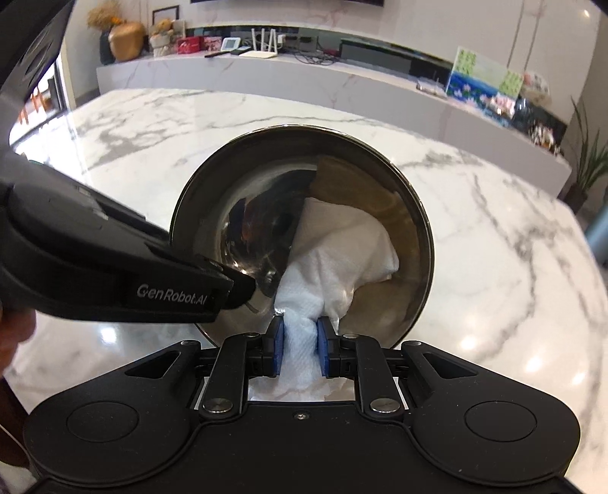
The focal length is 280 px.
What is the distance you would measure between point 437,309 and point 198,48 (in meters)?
2.07

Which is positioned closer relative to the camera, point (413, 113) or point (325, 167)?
point (325, 167)

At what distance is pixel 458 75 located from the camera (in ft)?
3.54

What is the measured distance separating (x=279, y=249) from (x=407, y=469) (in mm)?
126

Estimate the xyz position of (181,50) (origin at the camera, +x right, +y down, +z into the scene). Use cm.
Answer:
(-81.7, -138.7, 142.0)

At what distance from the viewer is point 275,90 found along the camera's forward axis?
4.335ft

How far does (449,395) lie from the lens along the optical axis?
0.186ft

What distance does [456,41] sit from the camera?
972mm

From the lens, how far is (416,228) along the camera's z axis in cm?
11.9

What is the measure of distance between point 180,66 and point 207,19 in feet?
1.30

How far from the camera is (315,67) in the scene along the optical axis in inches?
45.84

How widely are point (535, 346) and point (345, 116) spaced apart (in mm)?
432

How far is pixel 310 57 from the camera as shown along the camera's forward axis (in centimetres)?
130.1

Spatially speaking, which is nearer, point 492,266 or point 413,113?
point 492,266

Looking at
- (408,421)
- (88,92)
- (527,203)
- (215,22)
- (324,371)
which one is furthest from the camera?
(88,92)

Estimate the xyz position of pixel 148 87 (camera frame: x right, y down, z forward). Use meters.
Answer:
(-1.104, -1.205, 1.550)

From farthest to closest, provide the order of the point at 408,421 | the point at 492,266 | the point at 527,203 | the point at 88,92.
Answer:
the point at 88,92, the point at 527,203, the point at 492,266, the point at 408,421

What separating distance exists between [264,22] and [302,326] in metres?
1.81

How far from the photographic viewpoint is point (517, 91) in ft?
3.18

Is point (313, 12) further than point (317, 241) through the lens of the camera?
Yes

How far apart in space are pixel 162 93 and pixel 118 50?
187.7 cm

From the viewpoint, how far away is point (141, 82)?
1532 millimetres

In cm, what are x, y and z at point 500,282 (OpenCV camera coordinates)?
(19.2, 2.6, 22.7)
